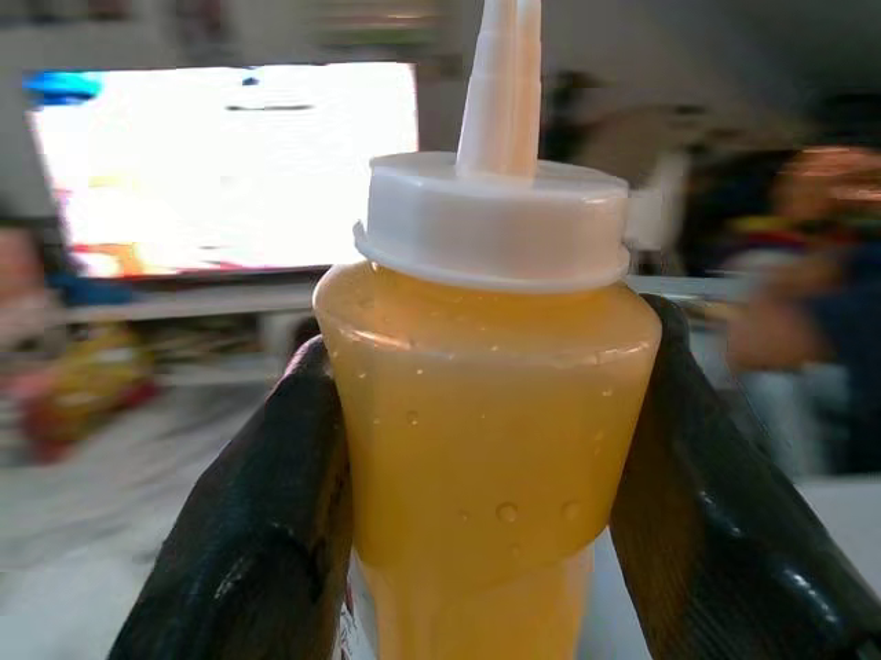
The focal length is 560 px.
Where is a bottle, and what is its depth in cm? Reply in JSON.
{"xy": [490, 343], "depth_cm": 6.0}
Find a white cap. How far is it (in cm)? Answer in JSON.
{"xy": [490, 219], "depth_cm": 5.9}
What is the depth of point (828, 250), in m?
0.93
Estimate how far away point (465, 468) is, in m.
0.07
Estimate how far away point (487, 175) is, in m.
0.06
